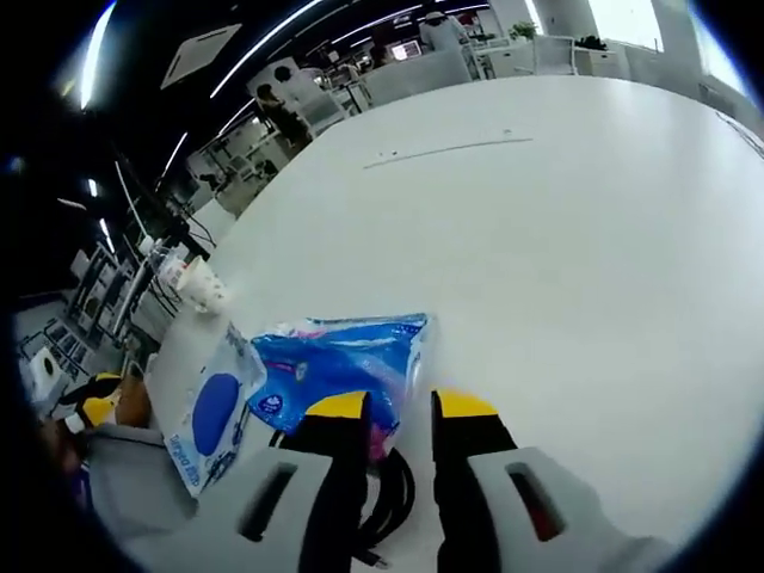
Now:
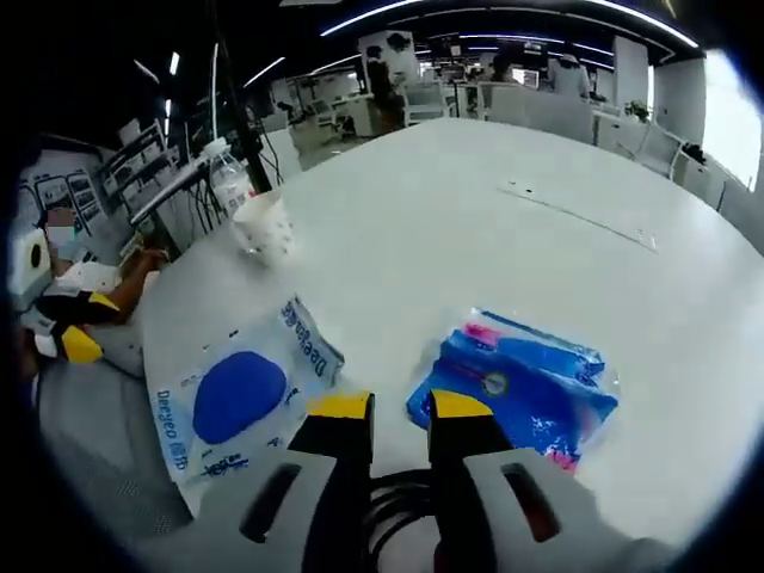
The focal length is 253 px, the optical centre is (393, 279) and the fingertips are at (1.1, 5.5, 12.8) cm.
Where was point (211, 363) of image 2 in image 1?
[196, 396]
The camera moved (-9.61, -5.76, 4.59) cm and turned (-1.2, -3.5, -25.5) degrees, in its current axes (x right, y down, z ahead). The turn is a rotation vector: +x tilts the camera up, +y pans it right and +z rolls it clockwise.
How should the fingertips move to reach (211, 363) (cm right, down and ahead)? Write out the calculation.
Match in image 1: (196, 396)
Lens distortion: too large to triangulate
Estimated depth ≈ 19.3 cm
Right of the camera ≈ -18.1 cm
Down from the camera ≈ 8.4 cm
Offset = (right, down, depth) - fingertips = (-18.1, 8.4, 19.3) - (1.1, 5.5, 12.8) = (-19.2, 2.9, 6.5) cm
Between the fingers? no
